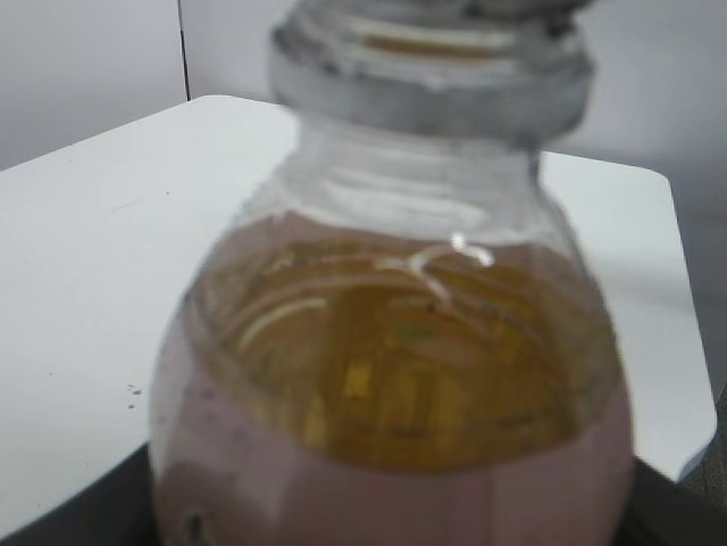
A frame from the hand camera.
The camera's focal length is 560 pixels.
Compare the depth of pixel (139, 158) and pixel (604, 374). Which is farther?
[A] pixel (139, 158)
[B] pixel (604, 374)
A
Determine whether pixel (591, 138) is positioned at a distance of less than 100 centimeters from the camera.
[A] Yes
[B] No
A
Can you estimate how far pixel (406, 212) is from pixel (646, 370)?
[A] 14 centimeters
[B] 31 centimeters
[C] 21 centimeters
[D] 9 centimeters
C
